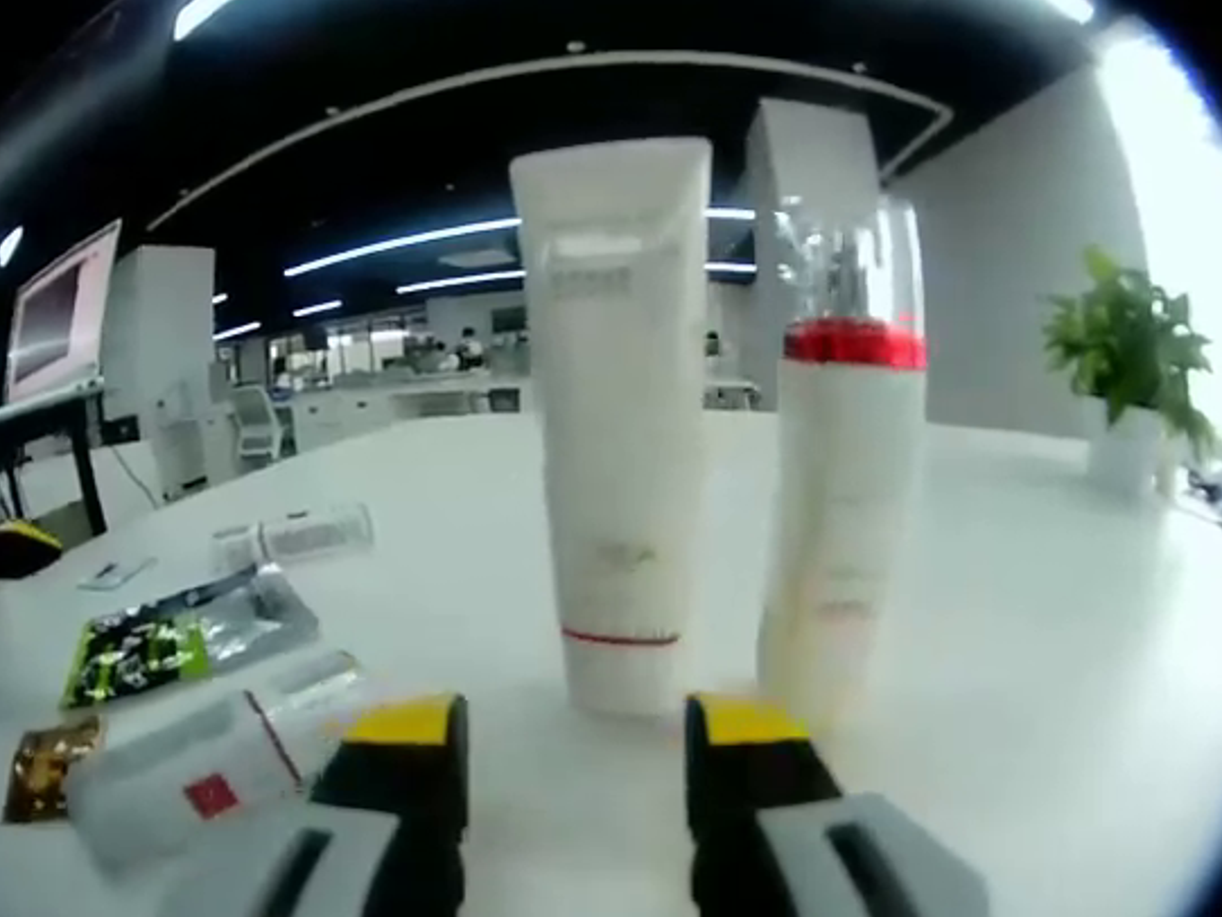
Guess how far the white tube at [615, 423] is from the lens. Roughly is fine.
It's 0.13m away.
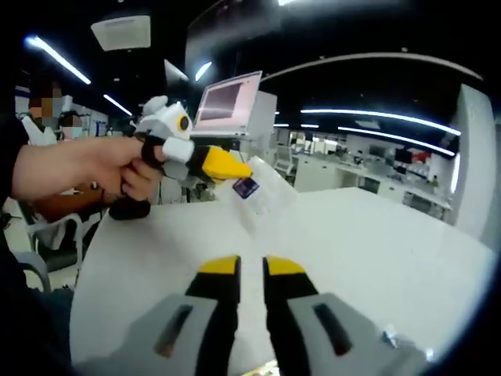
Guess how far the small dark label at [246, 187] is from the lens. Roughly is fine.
It's 0.16m away.
